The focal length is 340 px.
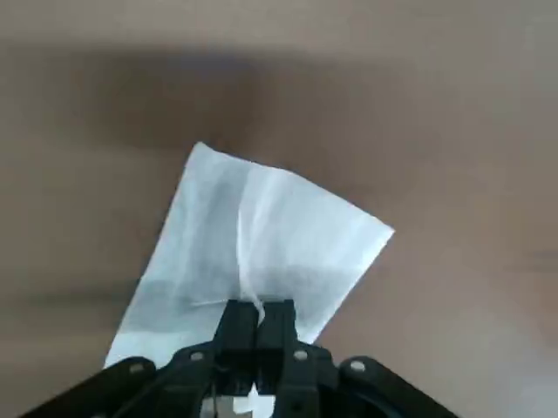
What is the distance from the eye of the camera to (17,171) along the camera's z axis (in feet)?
0.406

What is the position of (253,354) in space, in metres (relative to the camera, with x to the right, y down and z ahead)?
(-0.009, 0.047, 0.110)

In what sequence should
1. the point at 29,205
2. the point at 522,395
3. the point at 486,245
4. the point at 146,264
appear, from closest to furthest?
the point at 29,205 → the point at 146,264 → the point at 486,245 → the point at 522,395

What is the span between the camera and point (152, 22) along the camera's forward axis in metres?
0.110

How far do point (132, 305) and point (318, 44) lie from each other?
139 millimetres

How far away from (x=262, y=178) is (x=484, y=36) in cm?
10.3

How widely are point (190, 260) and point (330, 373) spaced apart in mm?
84

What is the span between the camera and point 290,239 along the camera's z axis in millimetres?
159

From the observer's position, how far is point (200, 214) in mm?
146

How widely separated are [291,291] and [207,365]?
0.251 feet

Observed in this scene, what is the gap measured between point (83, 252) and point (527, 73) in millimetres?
202

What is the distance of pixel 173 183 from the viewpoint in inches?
5.35

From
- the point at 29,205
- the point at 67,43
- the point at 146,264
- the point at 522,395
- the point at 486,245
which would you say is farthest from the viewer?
the point at 522,395

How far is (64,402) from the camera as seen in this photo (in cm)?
8.0

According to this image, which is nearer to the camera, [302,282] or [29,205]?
[29,205]

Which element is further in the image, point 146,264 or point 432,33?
point 146,264

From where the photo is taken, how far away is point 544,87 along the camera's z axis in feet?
0.472

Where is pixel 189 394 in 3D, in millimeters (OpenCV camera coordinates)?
(-23, 45, 82)

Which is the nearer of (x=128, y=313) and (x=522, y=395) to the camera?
(x=128, y=313)

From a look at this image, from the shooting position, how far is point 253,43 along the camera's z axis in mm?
118

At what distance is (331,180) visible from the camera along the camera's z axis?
14.8cm

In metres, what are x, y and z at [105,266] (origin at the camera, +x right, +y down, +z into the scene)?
(-0.078, 0.024, 0.148)
